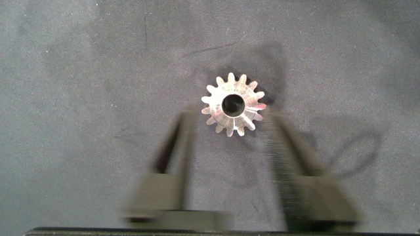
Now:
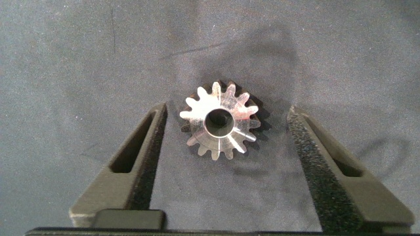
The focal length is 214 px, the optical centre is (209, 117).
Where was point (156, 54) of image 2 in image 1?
[180, 52]
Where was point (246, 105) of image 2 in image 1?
[255, 91]
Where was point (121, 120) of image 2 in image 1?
[149, 108]
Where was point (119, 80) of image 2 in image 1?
[148, 74]
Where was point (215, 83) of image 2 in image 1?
[230, 74]
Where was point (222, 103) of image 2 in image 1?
[235, 90]
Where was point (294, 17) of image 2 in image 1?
[293, 22]
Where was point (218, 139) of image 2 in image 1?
[232, 119]
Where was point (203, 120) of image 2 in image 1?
[220, 103]
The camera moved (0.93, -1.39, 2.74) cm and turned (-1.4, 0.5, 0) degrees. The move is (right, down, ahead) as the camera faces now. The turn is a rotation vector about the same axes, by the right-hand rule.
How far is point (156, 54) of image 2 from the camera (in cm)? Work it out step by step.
In image 1: (180, 52)
Lens distortion: small
Without the rotation = (180, 52) rotated by (1.4, -0.5, 0) degrees = (178, 46)
Parallax in x = 178 - 156 = 22 px
Pixels from centre = 178 - 209 = -31 px
Depth = (focal length * move right - pixels from centre * move ahead) / parallax = (214 * 0.93 - (-31) * 2.74) / 22 = (199.02 - (-84.94)) / 22 = 283.96 / 22 = 12.9 cm
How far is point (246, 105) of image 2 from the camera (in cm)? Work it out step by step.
In image 1: (255, 91)
Lens distortion: small
Without the rotation = (255, 91) rotated by (1.4, -0.5, 0) degrees = (253, 86)
Parallax in y = 86 - 105 = -19 px
Pixels from centre = 86 - 117 = -31 px
Depth = (focal length * move down - pixels from centre * move ahead) / parallax = (214 * (-1.39) - (-31) * 2.74) / (-19) = (-297.46 - (-84.94)) / (-19) = -212.52 / (-19) = 11.2 cm
